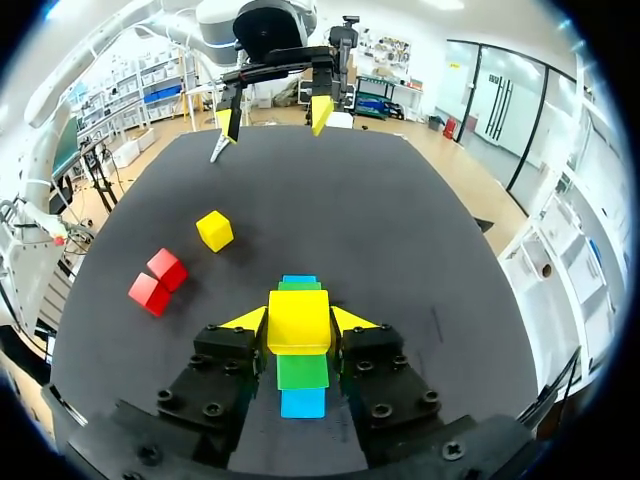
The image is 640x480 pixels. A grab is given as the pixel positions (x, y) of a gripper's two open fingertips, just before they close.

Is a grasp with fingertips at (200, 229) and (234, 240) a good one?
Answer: Yes

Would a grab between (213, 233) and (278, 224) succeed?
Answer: No

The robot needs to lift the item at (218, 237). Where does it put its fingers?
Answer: [[185, 243], [249, 233]]

